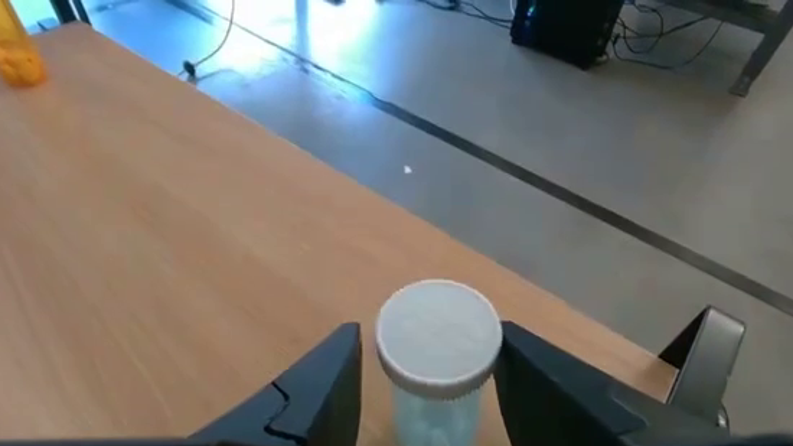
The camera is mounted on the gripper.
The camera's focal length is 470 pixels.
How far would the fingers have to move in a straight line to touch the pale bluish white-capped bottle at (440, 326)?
1.5 cm.
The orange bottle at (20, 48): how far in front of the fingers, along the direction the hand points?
17.3 cm.
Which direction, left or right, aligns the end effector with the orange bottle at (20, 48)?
Left.
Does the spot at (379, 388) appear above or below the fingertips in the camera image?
Below.
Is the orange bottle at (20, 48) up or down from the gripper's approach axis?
Up.
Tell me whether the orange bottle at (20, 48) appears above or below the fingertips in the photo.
Above.
